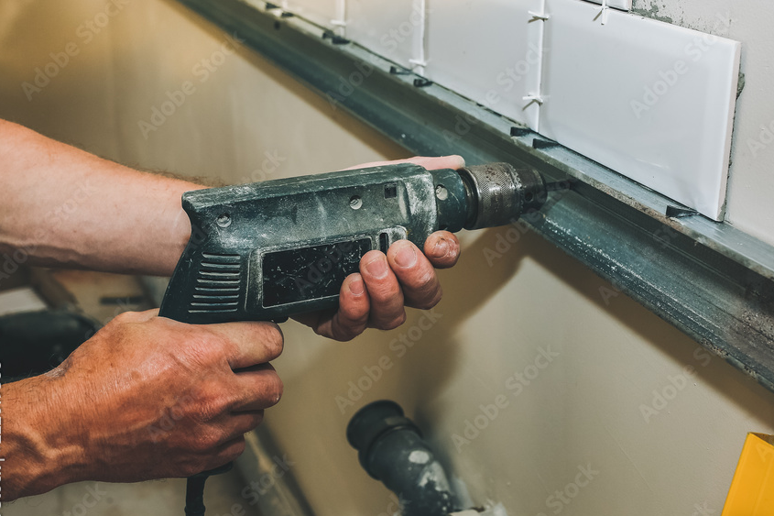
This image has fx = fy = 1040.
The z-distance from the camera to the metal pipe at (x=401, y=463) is 0.870 m.
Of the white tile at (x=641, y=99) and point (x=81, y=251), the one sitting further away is point (x=81, y=251).
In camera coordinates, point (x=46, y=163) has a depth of 0.874 m.
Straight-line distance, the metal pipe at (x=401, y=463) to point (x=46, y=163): 0.389 m.
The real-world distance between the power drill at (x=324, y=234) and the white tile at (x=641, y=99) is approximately 0.215 m.
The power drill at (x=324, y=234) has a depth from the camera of 0.670 m.
